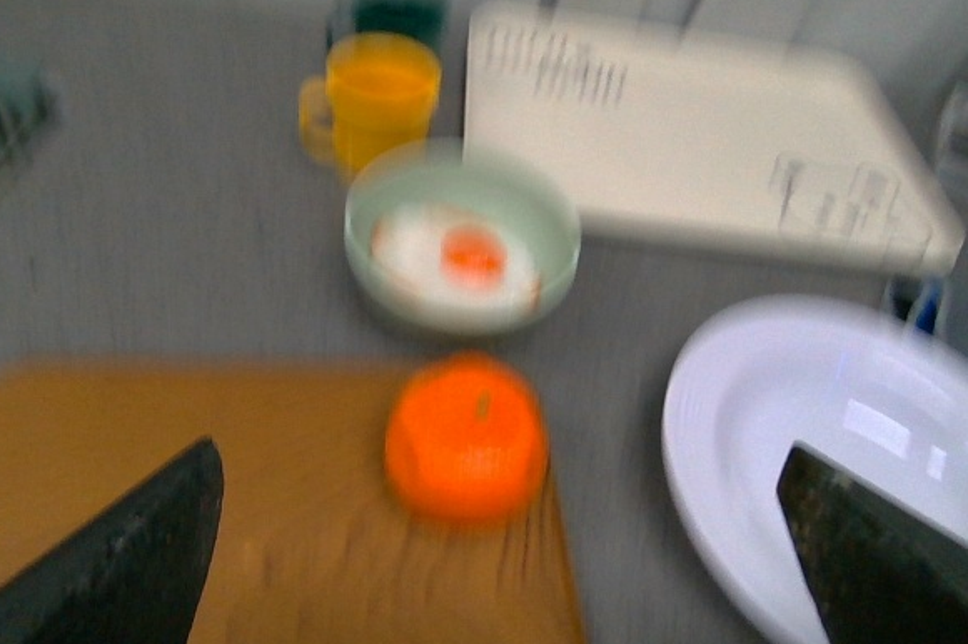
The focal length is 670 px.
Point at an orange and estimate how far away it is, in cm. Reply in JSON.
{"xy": [468, 441], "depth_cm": 28.5}
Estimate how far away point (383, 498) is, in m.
0.327
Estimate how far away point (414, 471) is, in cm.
28.5
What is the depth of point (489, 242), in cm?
41.9
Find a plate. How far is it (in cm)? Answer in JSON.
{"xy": [766, 434], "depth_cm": 37.8}
